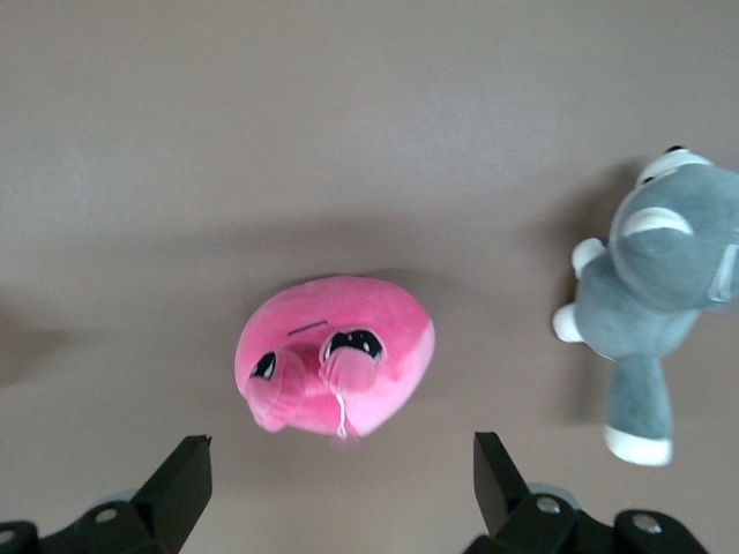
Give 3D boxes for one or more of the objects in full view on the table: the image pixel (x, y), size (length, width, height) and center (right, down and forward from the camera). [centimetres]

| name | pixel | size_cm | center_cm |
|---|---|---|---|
| pink plush toy | [340, 356] | [14.9, 13.9, 19.1] | [-2.9, 6.2, 39.7] |

